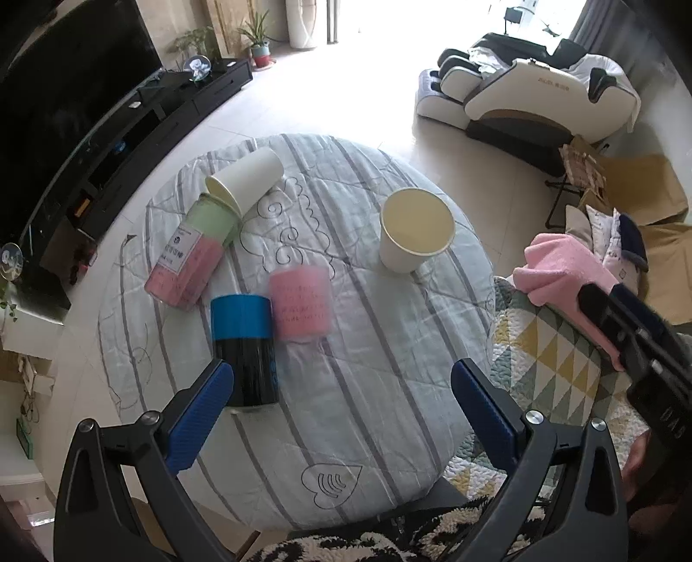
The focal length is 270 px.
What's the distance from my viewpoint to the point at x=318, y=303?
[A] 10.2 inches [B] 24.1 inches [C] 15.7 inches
[A]

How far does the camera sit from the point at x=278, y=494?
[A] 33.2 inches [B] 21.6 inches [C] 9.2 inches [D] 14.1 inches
[C]

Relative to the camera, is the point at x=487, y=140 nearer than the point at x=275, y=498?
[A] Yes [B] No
[B]

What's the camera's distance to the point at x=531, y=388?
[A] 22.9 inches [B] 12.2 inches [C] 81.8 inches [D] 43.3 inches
[A]

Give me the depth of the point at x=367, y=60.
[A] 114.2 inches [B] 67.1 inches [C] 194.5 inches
[B]

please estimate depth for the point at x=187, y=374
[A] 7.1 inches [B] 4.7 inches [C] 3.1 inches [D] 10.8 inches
[D]

